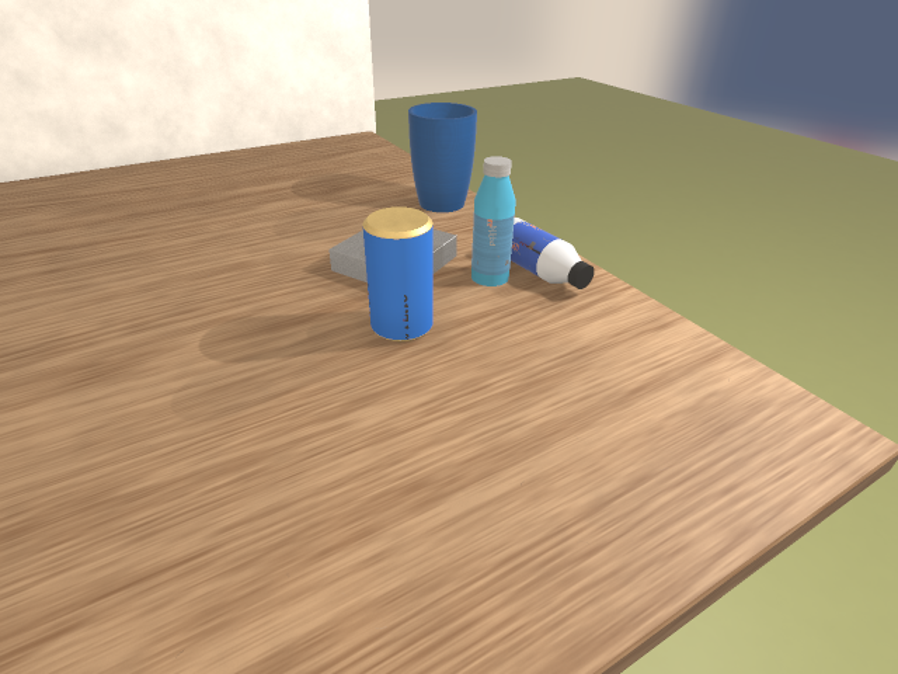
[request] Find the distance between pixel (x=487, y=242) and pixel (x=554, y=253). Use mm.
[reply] 79 millimeters.
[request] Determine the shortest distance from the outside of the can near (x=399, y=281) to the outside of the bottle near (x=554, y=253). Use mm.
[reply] 145 millimeters.
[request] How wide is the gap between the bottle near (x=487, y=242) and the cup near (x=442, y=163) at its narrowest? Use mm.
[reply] 168 millimeters.
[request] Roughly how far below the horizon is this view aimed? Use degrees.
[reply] 36°.
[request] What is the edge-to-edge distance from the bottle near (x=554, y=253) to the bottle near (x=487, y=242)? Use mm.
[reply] 9 millimeters.
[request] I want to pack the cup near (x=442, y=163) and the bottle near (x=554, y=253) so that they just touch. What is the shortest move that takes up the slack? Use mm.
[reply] 146 millimeters.
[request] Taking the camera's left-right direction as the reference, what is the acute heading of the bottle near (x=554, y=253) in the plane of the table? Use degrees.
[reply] 54°.
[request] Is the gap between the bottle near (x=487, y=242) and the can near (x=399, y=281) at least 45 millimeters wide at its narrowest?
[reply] Yes.
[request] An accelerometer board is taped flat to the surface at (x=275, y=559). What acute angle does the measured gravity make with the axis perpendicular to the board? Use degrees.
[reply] 0°.
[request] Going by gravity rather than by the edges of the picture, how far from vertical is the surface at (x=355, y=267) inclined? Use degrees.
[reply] 0°.
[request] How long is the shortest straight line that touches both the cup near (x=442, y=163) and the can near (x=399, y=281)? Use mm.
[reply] 261 millimeters.
